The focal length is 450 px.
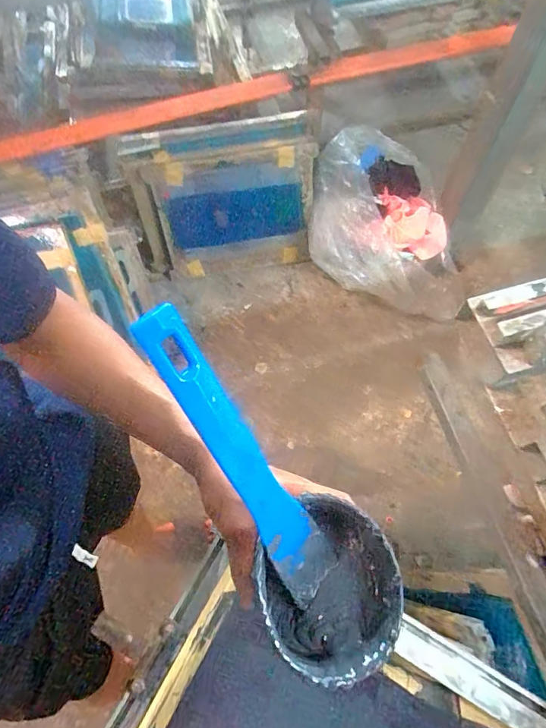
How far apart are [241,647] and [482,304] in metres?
0.487

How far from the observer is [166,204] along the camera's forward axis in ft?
4.481

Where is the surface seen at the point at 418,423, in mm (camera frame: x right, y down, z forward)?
(438, 179, 1347)

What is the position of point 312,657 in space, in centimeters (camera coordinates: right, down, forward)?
(2.9, 21.3, 32.4)

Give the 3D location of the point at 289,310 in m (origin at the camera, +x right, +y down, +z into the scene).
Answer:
(0.058, -0.185, 1.537)

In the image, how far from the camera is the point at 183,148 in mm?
1294

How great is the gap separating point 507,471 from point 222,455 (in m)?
0.397

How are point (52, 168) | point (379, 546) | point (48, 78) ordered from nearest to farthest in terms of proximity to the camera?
1. point (379, 546)
2. point (52, 168)
3. point (48, 78)

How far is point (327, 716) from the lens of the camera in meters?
0.495

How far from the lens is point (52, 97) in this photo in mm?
1465

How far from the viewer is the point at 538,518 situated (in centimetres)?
49.7

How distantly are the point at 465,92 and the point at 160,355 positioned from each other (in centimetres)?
199.4

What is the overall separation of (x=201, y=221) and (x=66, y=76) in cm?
57.4

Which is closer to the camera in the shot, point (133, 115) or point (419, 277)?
point (133, 115)

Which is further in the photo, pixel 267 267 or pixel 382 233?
pixel 267 267

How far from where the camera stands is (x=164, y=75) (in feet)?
4.363

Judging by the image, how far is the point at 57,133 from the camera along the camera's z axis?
50.17 inches

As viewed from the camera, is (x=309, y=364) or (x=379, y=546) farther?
(x=309, y=364)

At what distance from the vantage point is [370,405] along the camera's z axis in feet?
4.557

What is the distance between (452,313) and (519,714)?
1.216 meters

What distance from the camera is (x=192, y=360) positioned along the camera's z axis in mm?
267

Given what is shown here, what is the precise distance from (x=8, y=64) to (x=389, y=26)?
126.5 centimetres

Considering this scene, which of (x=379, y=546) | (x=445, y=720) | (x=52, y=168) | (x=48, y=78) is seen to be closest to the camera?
(x=379, y=546)
